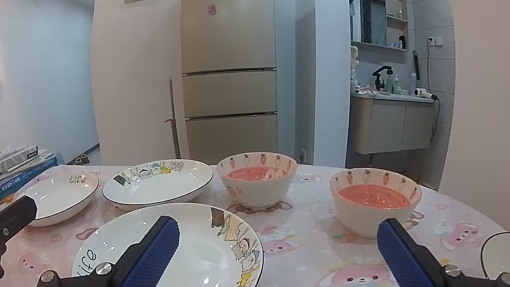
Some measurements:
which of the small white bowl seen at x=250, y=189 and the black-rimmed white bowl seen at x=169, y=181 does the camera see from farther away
The black-rimmed white bowl.
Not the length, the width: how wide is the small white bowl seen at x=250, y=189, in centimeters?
9.5 cm.
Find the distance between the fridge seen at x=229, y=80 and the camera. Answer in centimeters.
120.8 cm.
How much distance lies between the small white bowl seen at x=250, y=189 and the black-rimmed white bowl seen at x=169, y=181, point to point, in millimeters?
217 mm.
